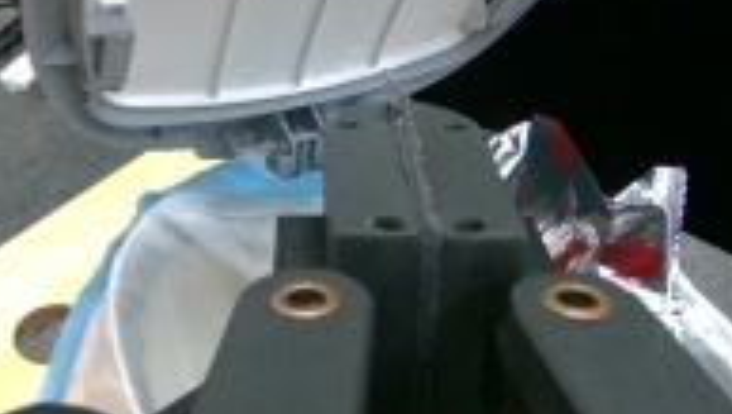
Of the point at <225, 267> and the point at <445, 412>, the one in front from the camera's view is the point at <445, 412>.
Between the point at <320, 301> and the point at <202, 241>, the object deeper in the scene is the point at <202, 241>.
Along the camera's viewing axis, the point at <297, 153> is 29.4 centimetres out.
